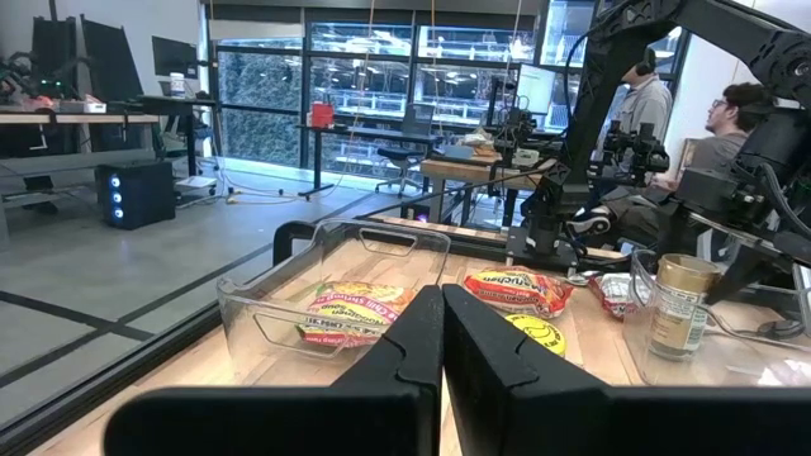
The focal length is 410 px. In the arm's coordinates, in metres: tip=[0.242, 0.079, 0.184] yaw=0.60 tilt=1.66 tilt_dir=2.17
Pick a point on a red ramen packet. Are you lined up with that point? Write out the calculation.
Red ramen packet: at (522, 291)
Going straight down, the gripper lands: below the picture
Error right in the picture ≈ 0.150 m
Error up in the picture ≈ 0.392 m
Picture right, in the arm's axes = (cos(yaw), sin(yaw)) = (cos(0.60), sin(0.60)) = (0.825, 0.565)
Picture up, in the arm's axes = (-sin(yaw), cos(yaw)) = (-0.565, 0.825)
Move = error right × picture right + error up × picture up = 0.150 × (0.825, 0.565) + 0.392 × (-0.565, 0.825) = (-0.098, 0.408) m
Target = tip + move = (0.242, 0.079) + (-0.098, 0.408) = (0.144, 0.487) m
Distance to move = √((-0.098)² + 0.408²) = 0.420 m
Lined up (within 0.02 m)? 0.420 ≥ 0.02, so no
